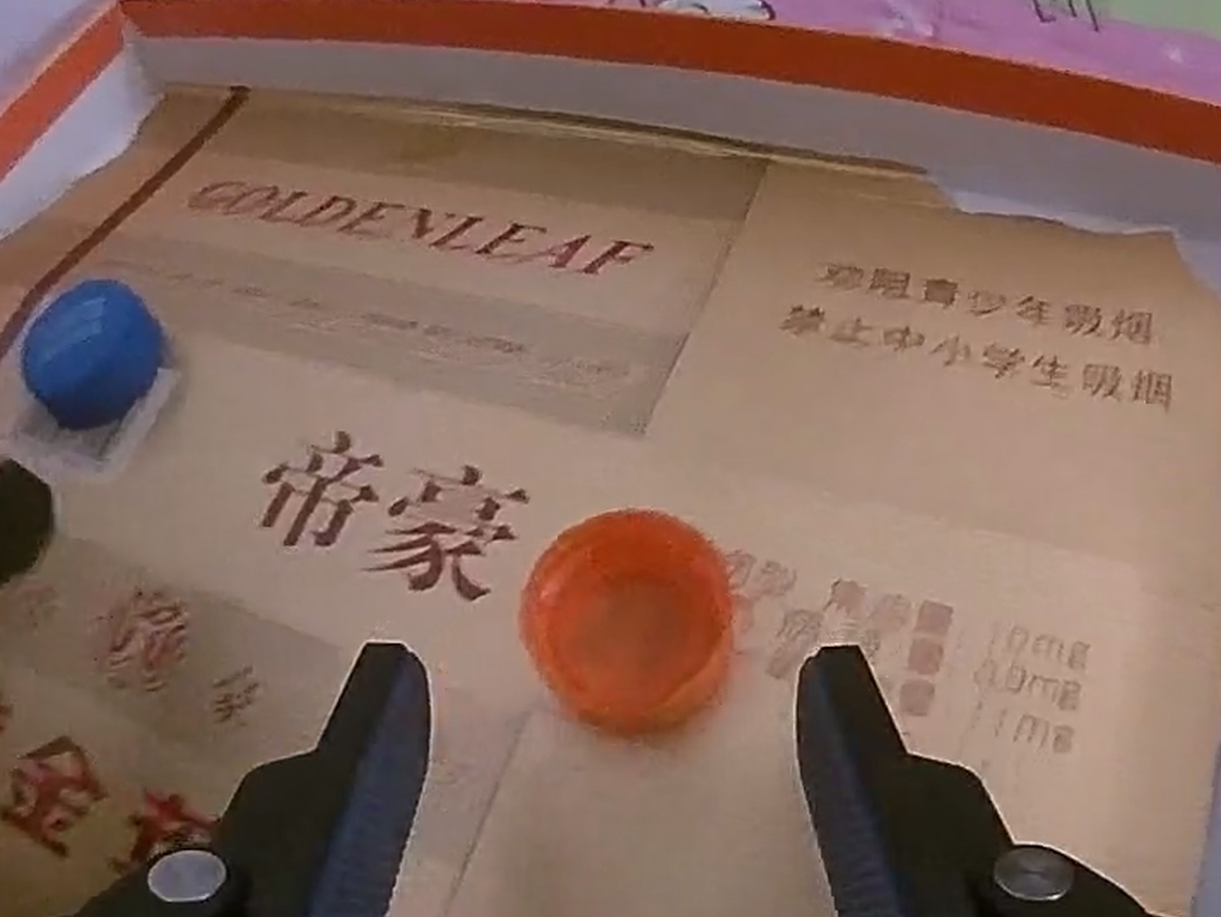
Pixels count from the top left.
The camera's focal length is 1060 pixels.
Q1. Measuring each object's horizontal distance from the right edge of the image, which is farther, the blue cap at (93, 349) or the orange cap at (625, 613)?
A1. the blue cap

Q2. If a spotlight crossed the photo starting at the right edge, would it light the blue cap at (93, 349) after or before lighting the centre?
A2. after

